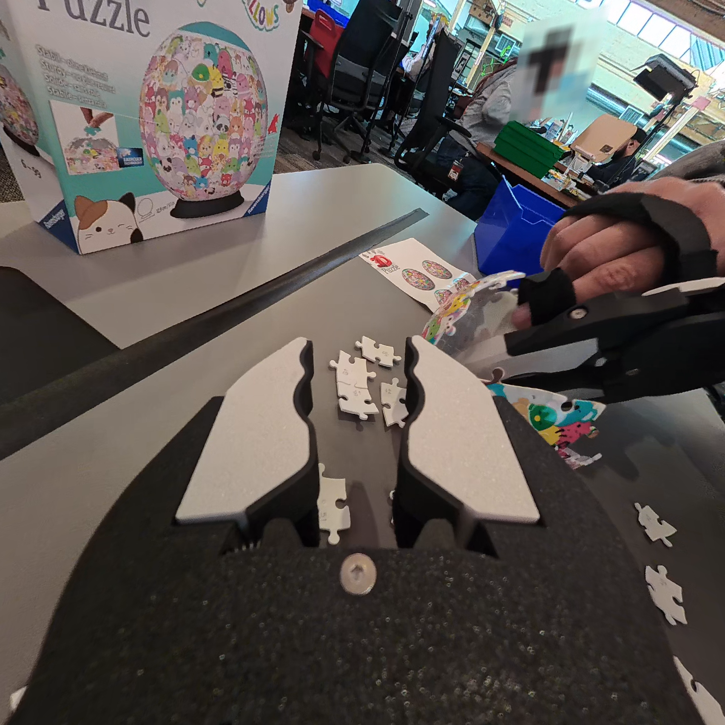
<question>How much distance separates the camera from point x=679, y=373? Answer in inches.</question>
<answer>6.3 in</answer>
<question>What's the straight distance from point x=696, y=58 over to point x=271, y=316? Answer in inches.</question>
<answer>311.1 in</answer>
<question>Range to point x=113, y=577? Answer in inches.</question>
<answer>2.0 in</answer>
<question>Measure how much further back point x=606, y=174 is relative to point x=271, y=316. Answer in inches.</question>
<answer>78.5 in</answer>
<question>Can you tell how far point x=167, y=161 is from the camera? Answer in inches.</question>
<answer>8.8 in</answer>
